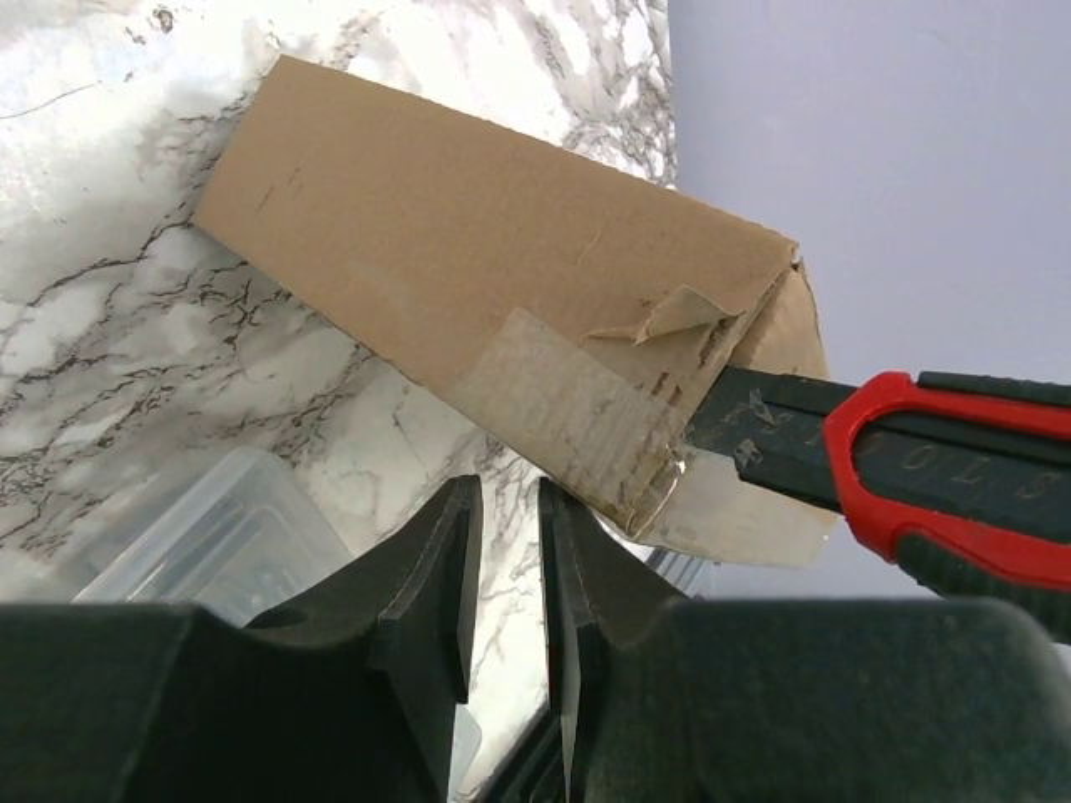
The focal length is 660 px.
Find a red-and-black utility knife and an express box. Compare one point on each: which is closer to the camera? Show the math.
Red-and-black utility knife: pixel (937, 477), depth ≈ 8.5 cm
Express box: pixel (486, 233), depth ≈ 15.0 cm
Depths: 8.5 < 15.0
Answer: red-and-black utility knife
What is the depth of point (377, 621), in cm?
7.0
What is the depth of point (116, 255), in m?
0.205
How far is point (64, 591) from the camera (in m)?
0.199
